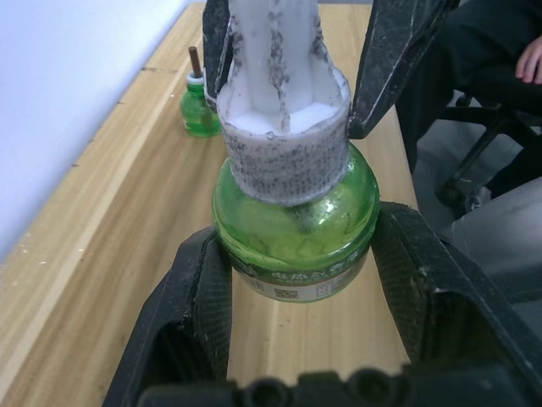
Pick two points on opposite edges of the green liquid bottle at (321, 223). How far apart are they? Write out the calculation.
True span ≈ 3.8 cm
Opposite edges: (220, 235), (376, 217)
Span in the image = √((376 − 220)² + (235 − 217)²) = 157 px
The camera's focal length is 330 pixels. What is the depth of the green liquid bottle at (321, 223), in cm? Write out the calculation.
Distance from the camera = focal length × true span ÷ span in the image = 330 × 3.8 ÷ 157 = 8.0 cm
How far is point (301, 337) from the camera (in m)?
0.195
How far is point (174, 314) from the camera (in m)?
0.063
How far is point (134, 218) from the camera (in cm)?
24.7
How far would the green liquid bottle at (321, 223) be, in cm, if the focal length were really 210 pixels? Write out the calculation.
Distance from the camera = focal length × true span ÷ span in the image = 210 × 3.8 ÷ 157 = 5.1 cm
